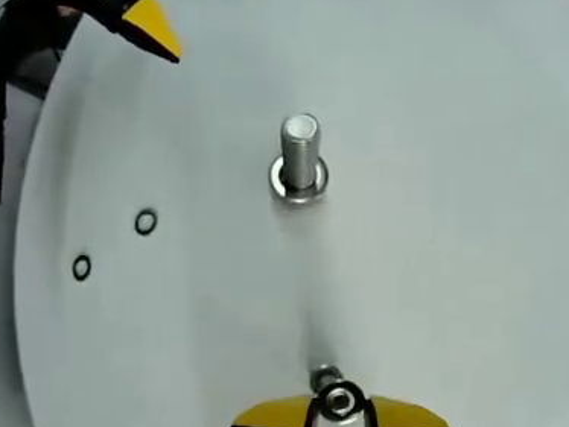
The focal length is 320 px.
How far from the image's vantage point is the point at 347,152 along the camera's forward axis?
21.7cm

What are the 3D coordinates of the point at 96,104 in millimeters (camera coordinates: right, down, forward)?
(-175, -106, 252)

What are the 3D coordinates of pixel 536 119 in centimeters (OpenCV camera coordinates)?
(23.3, -10.1, 23.1)

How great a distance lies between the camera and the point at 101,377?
170mm

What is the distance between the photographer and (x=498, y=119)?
9.01 inches

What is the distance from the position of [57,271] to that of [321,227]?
199mm

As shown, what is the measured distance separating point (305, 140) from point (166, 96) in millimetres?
161

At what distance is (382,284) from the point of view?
0.603 feet

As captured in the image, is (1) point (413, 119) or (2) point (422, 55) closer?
(1) point (413, 119)

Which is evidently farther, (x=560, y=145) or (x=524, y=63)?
(x=524, y=63)

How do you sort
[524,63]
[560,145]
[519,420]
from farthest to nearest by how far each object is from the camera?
[524,63]
[560,145]
[519,420]

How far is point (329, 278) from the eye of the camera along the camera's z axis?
18.7 centimetres

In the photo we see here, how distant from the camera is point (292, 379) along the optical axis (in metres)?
0.167

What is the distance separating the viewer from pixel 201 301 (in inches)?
7.30

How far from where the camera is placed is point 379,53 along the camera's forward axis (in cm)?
25.5

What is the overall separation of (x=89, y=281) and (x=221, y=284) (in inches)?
3.95

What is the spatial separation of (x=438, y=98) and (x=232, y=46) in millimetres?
184
